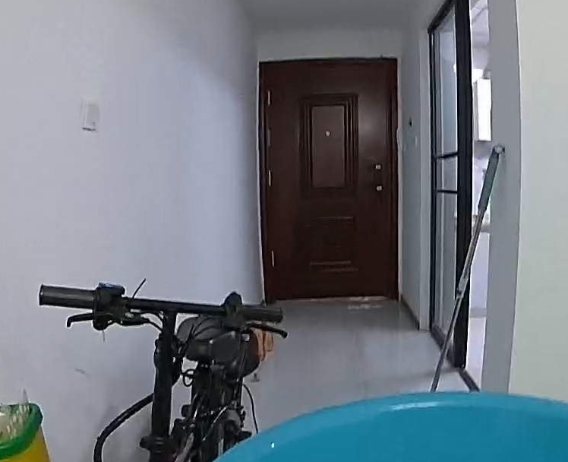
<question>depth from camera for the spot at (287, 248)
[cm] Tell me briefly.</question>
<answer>Depth: 414 cm.</answer>
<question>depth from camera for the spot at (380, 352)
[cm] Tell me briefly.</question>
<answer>Depth: 293 cm.</answer>
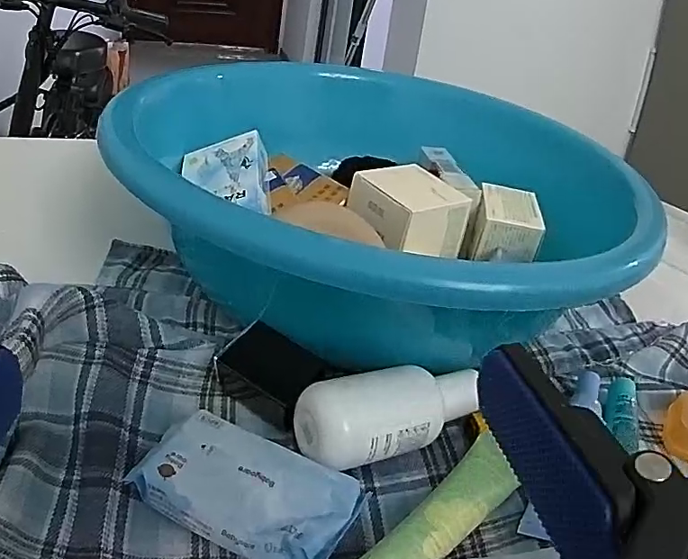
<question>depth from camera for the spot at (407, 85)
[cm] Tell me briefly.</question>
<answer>Depth: 46 cm.</answer>
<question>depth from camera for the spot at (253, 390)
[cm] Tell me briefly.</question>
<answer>Depth: 26 cm.</answer>
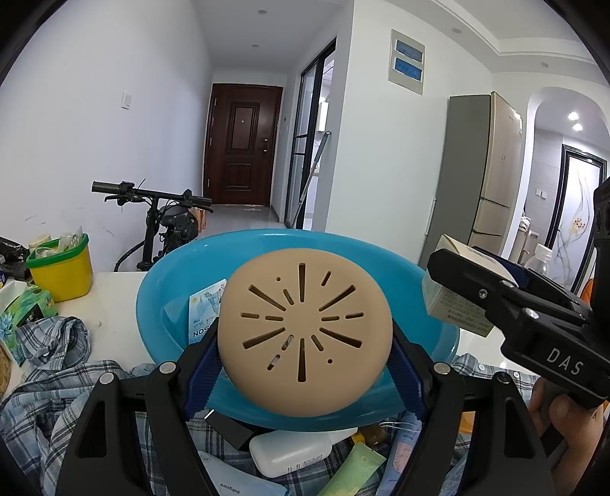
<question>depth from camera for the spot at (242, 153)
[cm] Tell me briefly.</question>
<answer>Depth: 363 cm.</answer>
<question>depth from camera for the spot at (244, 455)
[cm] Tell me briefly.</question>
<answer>Depth: 14 cm.</answer>
